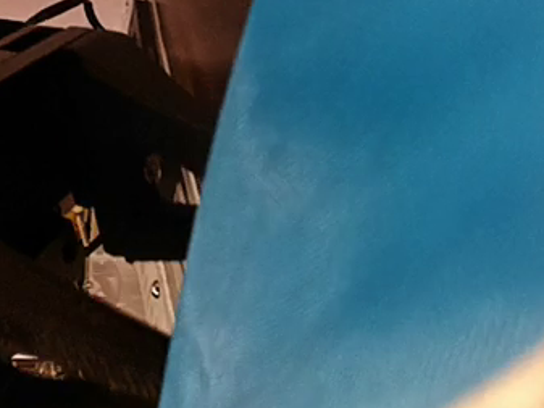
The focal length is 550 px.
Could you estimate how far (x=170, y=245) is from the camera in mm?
155

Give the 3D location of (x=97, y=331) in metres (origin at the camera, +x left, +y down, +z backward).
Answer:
(0.028, 0.020, -0.083)

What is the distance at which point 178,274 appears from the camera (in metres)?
0.277

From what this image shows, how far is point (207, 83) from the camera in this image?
0.775 ft

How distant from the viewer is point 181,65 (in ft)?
0.934

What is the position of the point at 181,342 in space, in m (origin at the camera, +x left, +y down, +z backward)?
(0.013, 0.020, -0.076)

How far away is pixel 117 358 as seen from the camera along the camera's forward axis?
82 mm

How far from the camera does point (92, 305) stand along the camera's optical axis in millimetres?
85

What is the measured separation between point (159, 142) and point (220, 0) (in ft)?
0.376

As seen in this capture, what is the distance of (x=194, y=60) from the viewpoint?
0.853ft

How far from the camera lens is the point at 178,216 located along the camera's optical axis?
0.155 meters

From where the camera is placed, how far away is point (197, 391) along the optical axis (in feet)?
0.247

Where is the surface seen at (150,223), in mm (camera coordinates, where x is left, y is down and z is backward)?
(35, 6, -156)
